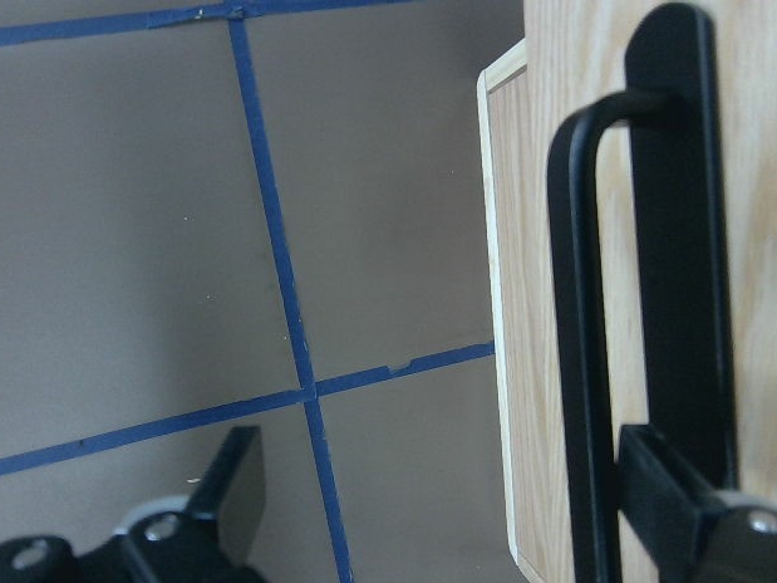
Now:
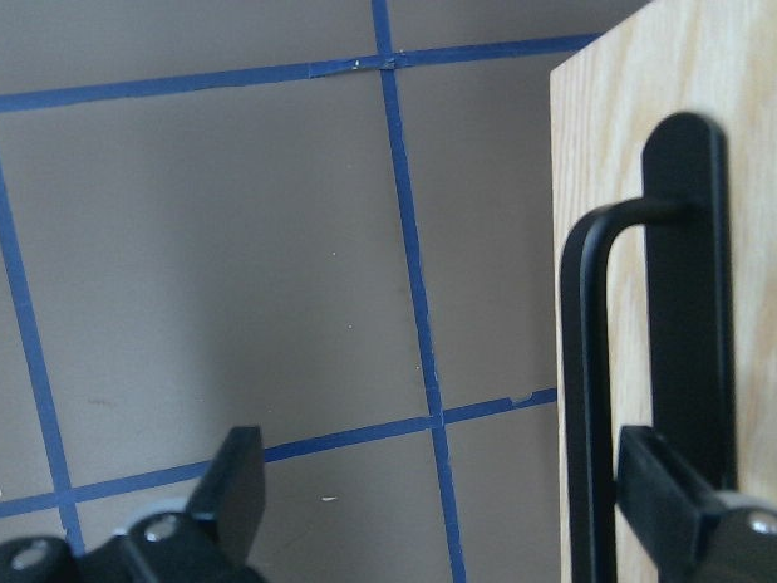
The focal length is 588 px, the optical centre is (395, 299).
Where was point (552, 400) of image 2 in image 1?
[433, 367]
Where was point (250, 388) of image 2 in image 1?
[100, 366]
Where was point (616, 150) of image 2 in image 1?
moved
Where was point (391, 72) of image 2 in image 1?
[239, 22]
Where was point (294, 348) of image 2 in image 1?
[147, 321]
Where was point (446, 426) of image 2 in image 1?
[319, 399]
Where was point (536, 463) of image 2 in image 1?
[418, 433]
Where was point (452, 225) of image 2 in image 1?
[315, 186]
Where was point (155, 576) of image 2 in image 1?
on the gripper
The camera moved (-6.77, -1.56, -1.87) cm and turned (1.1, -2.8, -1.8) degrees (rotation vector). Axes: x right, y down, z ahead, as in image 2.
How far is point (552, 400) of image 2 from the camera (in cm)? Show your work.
In image 1: (433, 367)
Lens distortion: small
With the camera's turn undone = (433, 367) rotated by (-1.1, 2.8, 1.8) degrees = (460, 380)
Disparity in x = 460 − 552 = -92 px
Pixels from centre = 460 − 395 = 65 px
Depth = (focal length × move right − pixels from centre × move ahead) ÷ disparity = (588 × (-6.77) − 65 × (-1.87)) ÷ (-92) = (-3980.76 − (-121.55)) ÷ (-92) = -3859.21 ÷ (-92) = 41.9 cm
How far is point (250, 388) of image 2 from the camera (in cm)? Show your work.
In image 1: (100, 366)
Lens distortion: small
With the camera's turn undone = (100, 366) rotated by (-1.1, 2.8, 1.8) degrees = (132, 367)
Disparity in x = 132 − 250 = -118 px
Pixels from centre = 132 − 395 = -263 px
Depth = (focal length × move right − pixels from centre × move ahead) ÷ disparity = (588 × (-6.77) − (-263) × (-1.87)) ÷ (-118) = (-3980.76 − 491.81) ÷ (-118) = -4472.57 ÷ (-118) = 37.9 cm
